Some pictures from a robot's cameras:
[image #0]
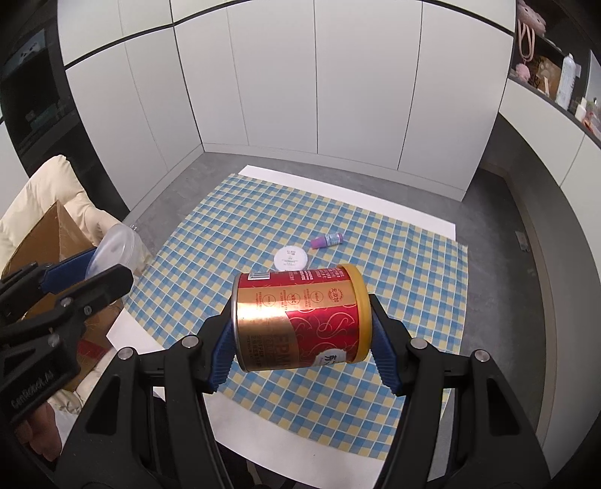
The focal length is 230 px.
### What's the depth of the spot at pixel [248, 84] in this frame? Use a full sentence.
Seen from the camera, the spot at pixel [248, 84] lies at a depth of 107.7 cm.

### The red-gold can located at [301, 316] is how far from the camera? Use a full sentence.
The red-gold can located at [301, 316] lies at roughly 9.5 cm from the camera.

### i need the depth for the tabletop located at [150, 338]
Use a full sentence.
From the lens, the tabletop located at [150, 338] is about 30.9 cm away.

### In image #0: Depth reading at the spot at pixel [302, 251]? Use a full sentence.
The spot at pixel [302, 251] has a depth from the camera of 39.5 cm.

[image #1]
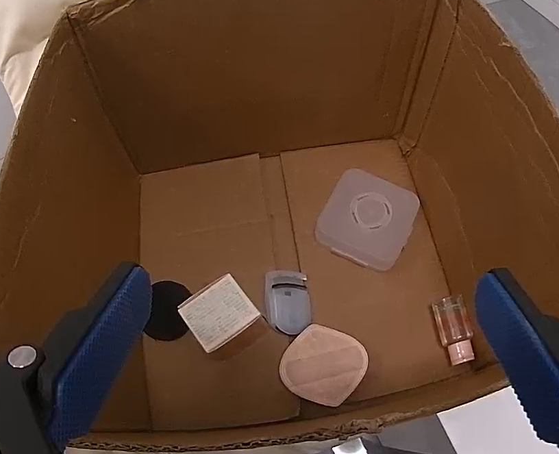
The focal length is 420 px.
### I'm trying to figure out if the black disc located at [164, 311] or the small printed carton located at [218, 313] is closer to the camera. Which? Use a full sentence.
The black disc located at [164, 311] and the small printed carton located at [218, 313] differ in depth, and the closer of them is the small printed carton.

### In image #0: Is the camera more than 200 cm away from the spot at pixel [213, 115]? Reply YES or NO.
NO

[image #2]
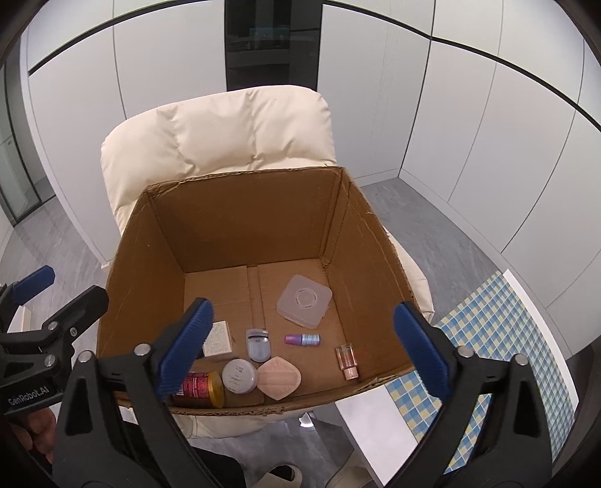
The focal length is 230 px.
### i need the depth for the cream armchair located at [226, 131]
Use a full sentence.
The distance between the lens and the cream armchair located at [226, 131] is 42.8 cm.

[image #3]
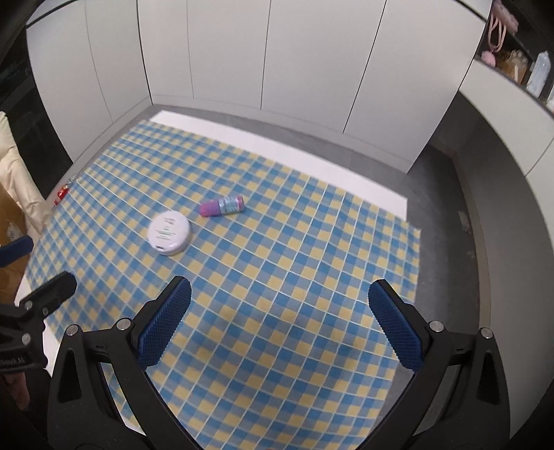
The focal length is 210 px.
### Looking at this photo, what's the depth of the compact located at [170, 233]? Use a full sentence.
Looking through the camera, the compact located at [170, 233] is about 23.0 cm away.

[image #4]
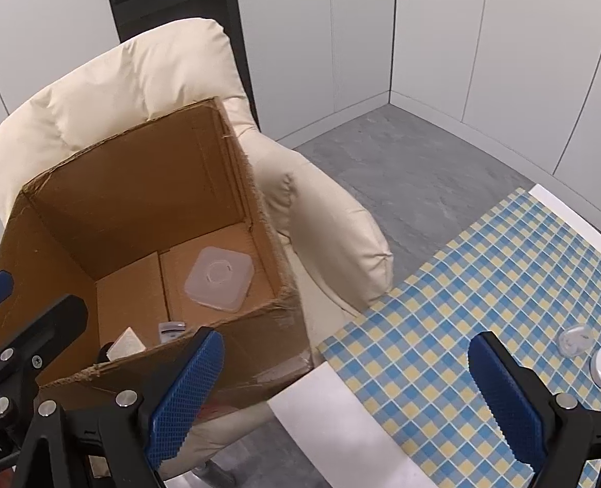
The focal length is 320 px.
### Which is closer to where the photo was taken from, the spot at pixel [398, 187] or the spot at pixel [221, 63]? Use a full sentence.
Looking at the spot at pixel [398, 187] and the spot at pixel [221, 63], the camera sits closer to the spot at pixel [221, 63].

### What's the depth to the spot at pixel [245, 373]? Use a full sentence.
The scene depth at the spot at pixel [245, 373] is 24.2 cm.

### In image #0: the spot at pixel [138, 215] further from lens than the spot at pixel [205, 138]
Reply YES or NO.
NO

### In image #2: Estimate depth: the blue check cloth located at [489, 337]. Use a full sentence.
The blue check cloth located at [489, 337] has a depth from the camera of 30.9 cm.

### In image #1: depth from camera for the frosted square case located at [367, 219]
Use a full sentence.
The frosted square case located at [367, 219] sits 37.5 cm from the camera.

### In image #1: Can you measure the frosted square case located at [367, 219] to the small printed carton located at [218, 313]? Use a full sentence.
Measured point to point, the frosted square case located at [367, 219] and the small printed carton located at [218, 313] are 15.7 cm apart.

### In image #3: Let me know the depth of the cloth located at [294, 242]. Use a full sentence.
In camera coordinates, the cloth located at [294, 242] has a depth of 26.0 cm.

